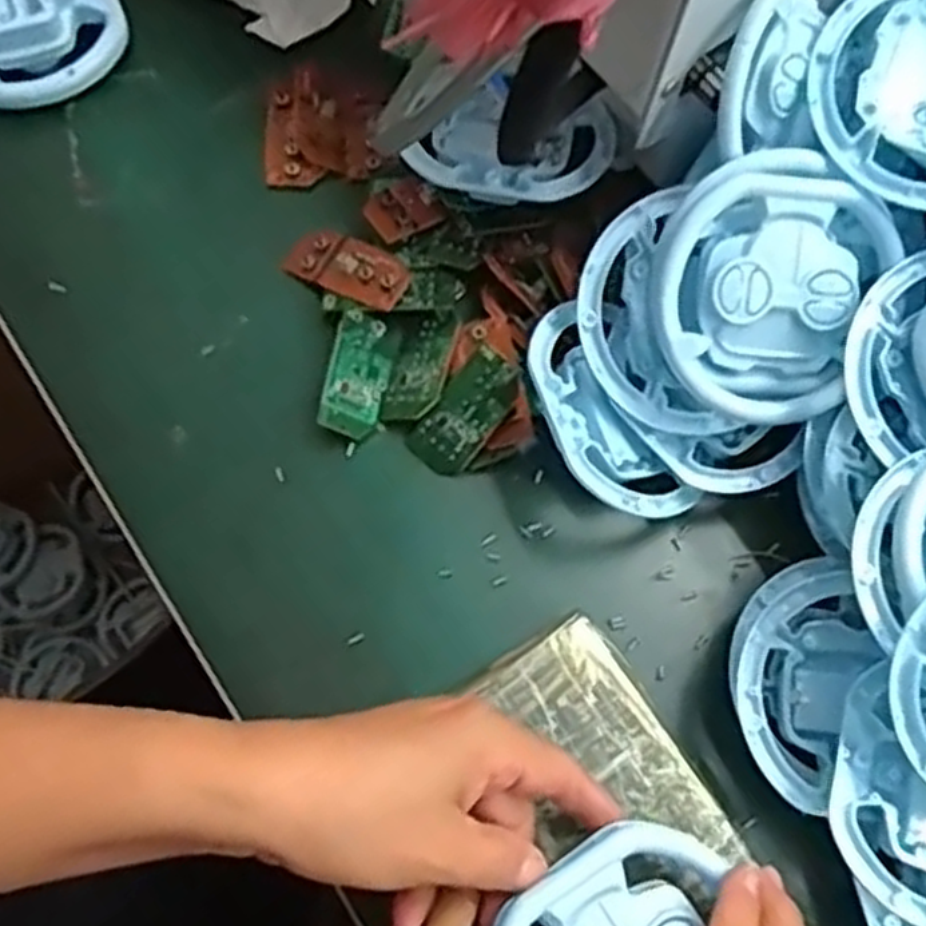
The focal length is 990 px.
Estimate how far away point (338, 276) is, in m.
0.46
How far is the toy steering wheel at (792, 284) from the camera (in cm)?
41.4
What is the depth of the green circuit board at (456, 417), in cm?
44.6
